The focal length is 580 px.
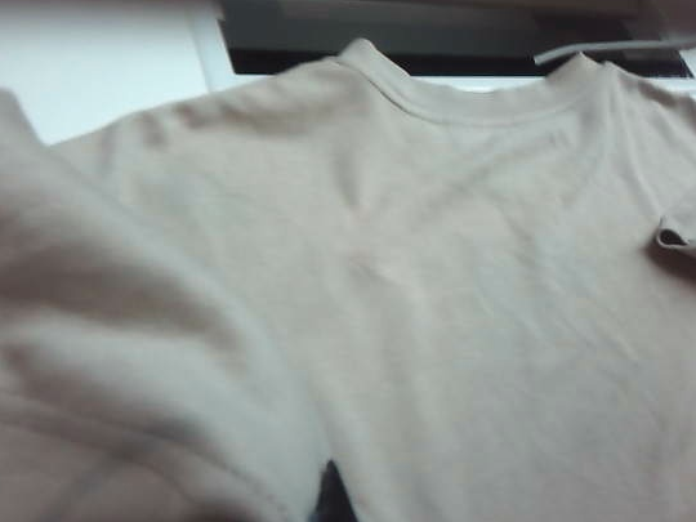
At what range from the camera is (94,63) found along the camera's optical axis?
26.5 centimetres

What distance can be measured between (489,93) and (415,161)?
0.084 meters

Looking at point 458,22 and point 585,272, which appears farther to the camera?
point 458,22

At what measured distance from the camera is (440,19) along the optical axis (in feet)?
1.221

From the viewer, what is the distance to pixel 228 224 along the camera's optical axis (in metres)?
0.250

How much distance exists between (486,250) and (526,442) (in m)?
0.093

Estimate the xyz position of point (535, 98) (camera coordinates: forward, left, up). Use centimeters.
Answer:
(36.1, -11.7, 10.1)

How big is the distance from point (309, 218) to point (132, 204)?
0.075 m

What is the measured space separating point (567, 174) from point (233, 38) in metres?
0.203

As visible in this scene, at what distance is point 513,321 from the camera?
11.10 inches

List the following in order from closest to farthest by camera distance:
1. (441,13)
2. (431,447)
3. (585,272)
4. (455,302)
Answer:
(431,447)
(455,302)
(585,272)
(441,13)

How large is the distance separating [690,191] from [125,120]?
0.343m

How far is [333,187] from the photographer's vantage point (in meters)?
0.278

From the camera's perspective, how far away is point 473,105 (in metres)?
0.339

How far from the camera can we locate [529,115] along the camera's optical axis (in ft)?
1.150

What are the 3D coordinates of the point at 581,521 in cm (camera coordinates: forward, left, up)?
(24.9, -9.9, -11.0)

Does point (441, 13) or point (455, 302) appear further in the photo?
point (441, 13)

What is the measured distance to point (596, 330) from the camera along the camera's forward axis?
298 millimetres

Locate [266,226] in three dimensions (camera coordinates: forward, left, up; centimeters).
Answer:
(25.7, 3.6, 1.5)

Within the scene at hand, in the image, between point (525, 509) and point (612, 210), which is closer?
point (525, 509)

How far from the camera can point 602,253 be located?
1.065 ft

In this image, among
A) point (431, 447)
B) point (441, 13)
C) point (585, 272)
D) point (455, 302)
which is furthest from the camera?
point (441, 13)

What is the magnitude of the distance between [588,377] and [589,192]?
11.6 cm
